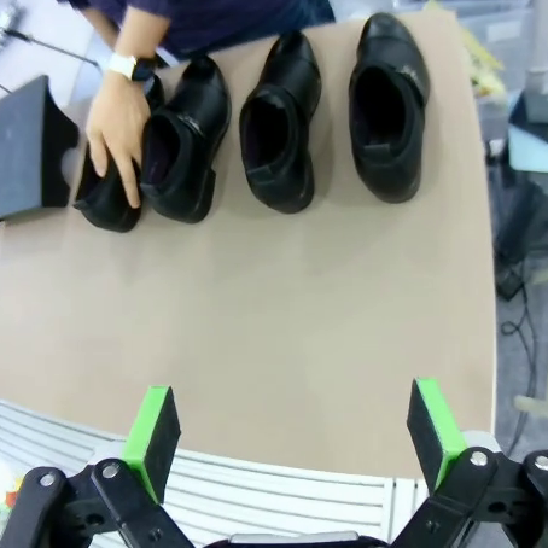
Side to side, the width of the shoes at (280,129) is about 81 millimetres.
